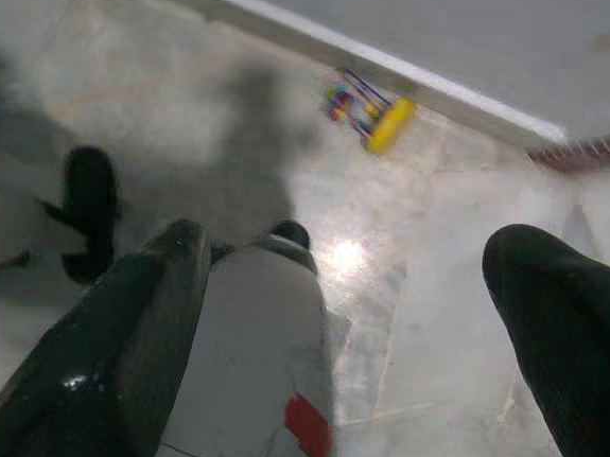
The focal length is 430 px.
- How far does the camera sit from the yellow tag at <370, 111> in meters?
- 0.580 meters
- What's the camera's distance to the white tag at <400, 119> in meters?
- no white tag in this image
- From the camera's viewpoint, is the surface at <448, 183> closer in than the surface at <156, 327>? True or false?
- false
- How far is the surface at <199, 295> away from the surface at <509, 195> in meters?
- 0.605 meters
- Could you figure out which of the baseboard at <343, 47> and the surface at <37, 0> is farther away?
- the surface at <37, 0>
